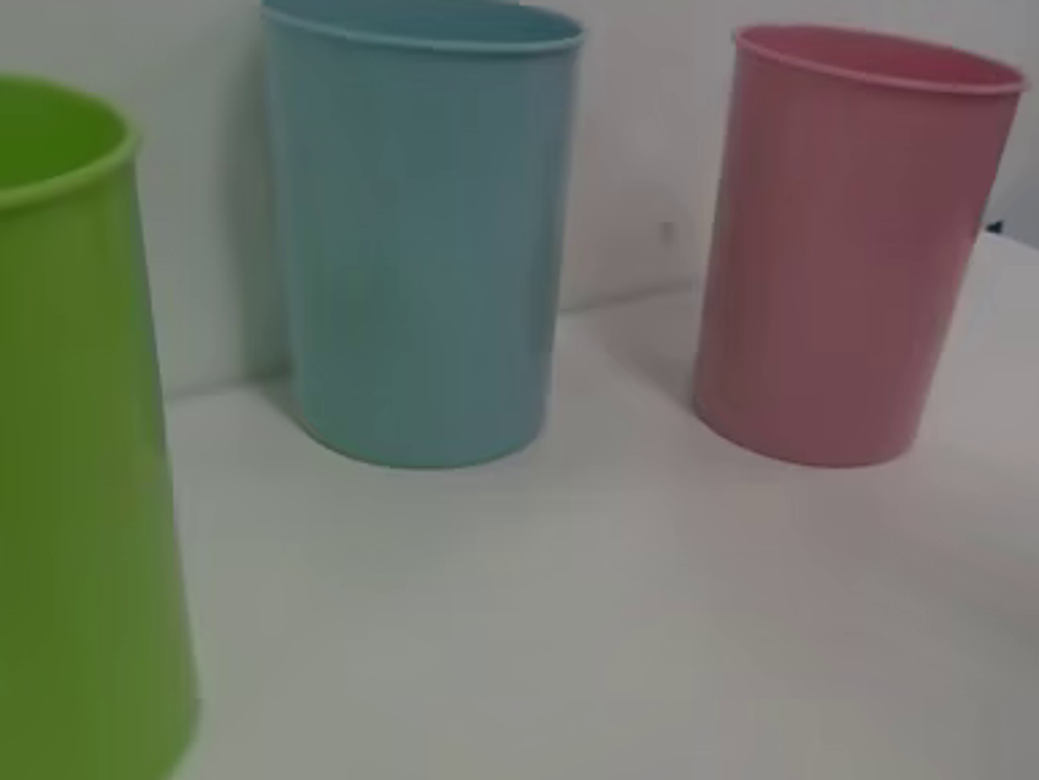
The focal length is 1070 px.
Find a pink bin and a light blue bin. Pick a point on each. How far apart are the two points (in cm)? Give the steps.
Pink bin: pixel (850, 209), depth ≈ 56.5 cm
Light blue bin: pixel (420, 185), depth ≈ 50.8 cm
Offset across the image ≈ 21.7 cm
Depth offset = 56.5 - 50.8 = 5.7 cm
Total distance = sqrt(offset across the image^2 + depth offset^2) = sqrt(21.7^2 + 5.7^2) = 22.4 cm
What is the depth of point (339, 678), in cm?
45.4
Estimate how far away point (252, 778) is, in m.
0.402
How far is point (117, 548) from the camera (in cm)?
33.3
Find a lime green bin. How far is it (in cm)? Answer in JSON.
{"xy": [96, 667], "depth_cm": 34.2}
